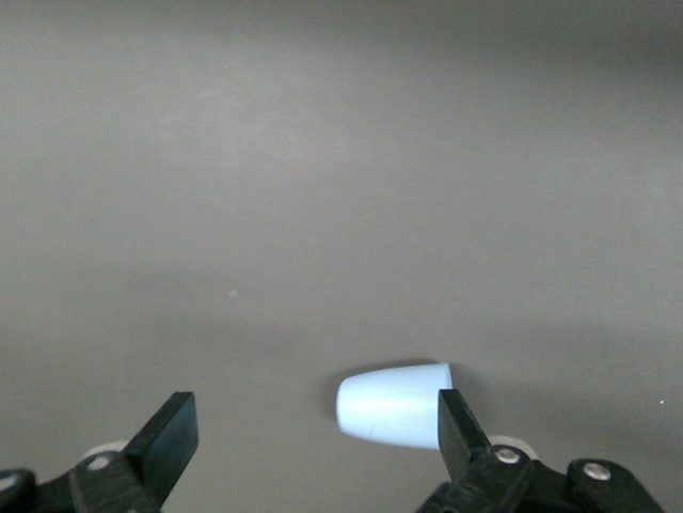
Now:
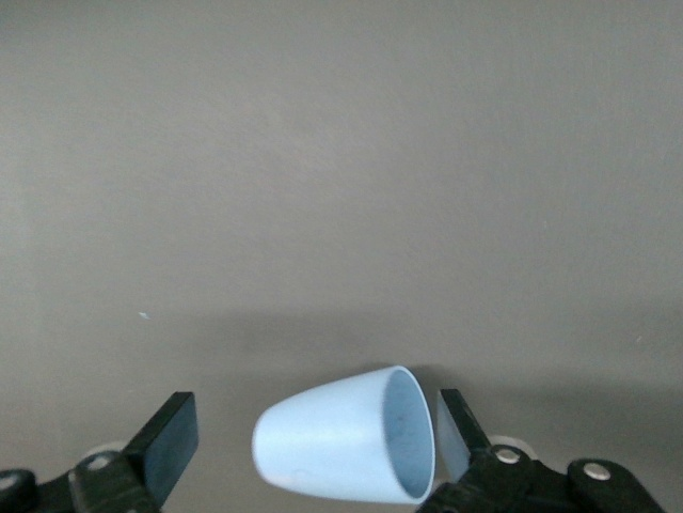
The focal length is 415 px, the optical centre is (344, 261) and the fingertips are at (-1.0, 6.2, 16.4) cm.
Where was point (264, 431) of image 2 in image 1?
[344, 395]
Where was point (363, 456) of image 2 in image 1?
[426, 420]
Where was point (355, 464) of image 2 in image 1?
[419, 424]
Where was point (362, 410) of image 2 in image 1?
[426, 391]
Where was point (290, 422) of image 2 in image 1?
[367, 391]
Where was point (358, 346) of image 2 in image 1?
[397, 341]
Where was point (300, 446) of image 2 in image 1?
[378, 408]
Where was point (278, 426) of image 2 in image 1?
[356, 392]
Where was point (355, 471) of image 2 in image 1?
[418, 429]
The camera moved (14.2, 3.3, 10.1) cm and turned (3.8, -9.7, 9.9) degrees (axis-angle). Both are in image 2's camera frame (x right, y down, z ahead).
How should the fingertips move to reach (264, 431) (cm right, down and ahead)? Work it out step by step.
In image 1: (344, 395)
Lens distortion: small
Corrected for the turn = (344, 395) rotated by (-3.8, 9.7, -9.9) degrees = (442, 421)
Shift in x = 442 - 264 = 178 px
Pixels from centre = 442 - 344 = 98 px
Depth = (focal length × move right - pixels from centre × move ahead) / shift = (415 × 14.2 - 98 × 10.1) / 178 = (5893 - 989.8) / 178 = 4903.2 / 178 = 27.5 cm
Right of the camera = (x - centre x) × depth / focal length = (264 - 344) × 27.5 / 415 = -5.3 cm
Down from the camera = (y - centre y) × depth / focal length = (431 - 261) × 27.5 / 415 = 11.3 cm
From the fingertips = (right, down, depth) - fingertips = (-5.3, 11.3, 27.5) - (-1.0, 6.2, 16.4) = (-4.3, 5.1, 11.1) cm
Is that point where the fingertips would close? no
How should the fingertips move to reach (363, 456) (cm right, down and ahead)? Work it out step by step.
In image 1: (426, 420)
Lens distortion: small
Corrected for the turn = (426, 420) rotated by (-3.8, 9.7, -9.9) degrees = (537, 438)
Shift in x = 537 - 363 = 174 px
Pixels from centre = 537 - 344 = 193 px
Depth = (focal length × move right - pixels from centre × move ahead) / shift = (415 × 14.2 - 193 × 10.1) / 174 = (5893 - 1949.3) / 174 = 3943.7 / 174 = 22.7 cm
Right of the camera = (x - centre x) × depth / focal length = (363 - 344) × 22.7 / 415 = 1.0 cm
Down from the camera = (y - centre y) × depth / focal length = (456 - 261) × 22.7 / 415 = 10.7 cm
From the fingertips = (right, down, depth) - fingertips = (1.0, 10.7, 22.7) - (-1.0, 6.2, 16.4) = (2.0, 4.5, 6.3) cm
Is that point where the fingertips would close? no
